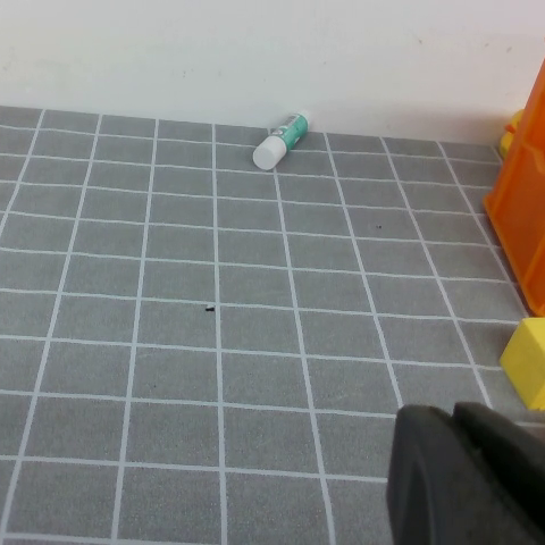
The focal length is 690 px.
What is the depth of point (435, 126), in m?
0.573
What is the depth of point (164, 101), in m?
0.557
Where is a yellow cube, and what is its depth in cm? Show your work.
Pixel: (525, 354)
Endpoints: (523, 319), (523, 402)
Size in the image = 402 − 319 = 83 px
Actual size ≈ 4.4 cm
Depth = focal length × actual size ÷ size in the image = 690 × 4.4 ÷ 83 = 36.6 cm
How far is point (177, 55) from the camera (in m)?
0.531
